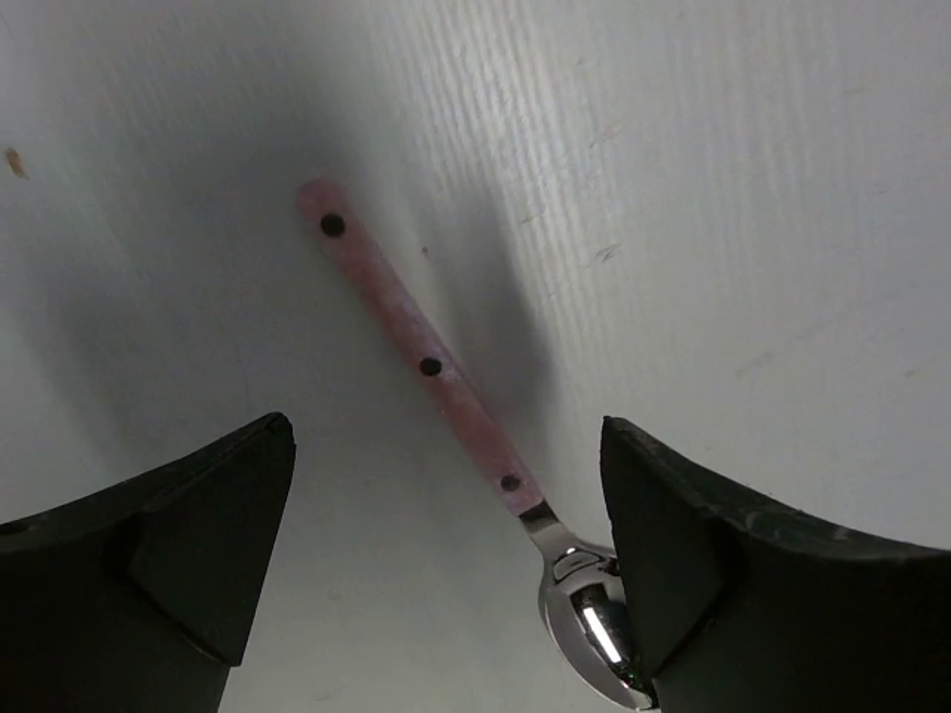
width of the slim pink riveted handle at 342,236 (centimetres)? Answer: Best guess: 1 cm.
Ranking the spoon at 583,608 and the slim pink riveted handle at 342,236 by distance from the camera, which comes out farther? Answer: My answer is the spoon.
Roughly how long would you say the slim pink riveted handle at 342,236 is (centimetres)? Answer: My estimate is 12 cm.
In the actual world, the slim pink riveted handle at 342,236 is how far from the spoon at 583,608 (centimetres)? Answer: Just about 14 cm.
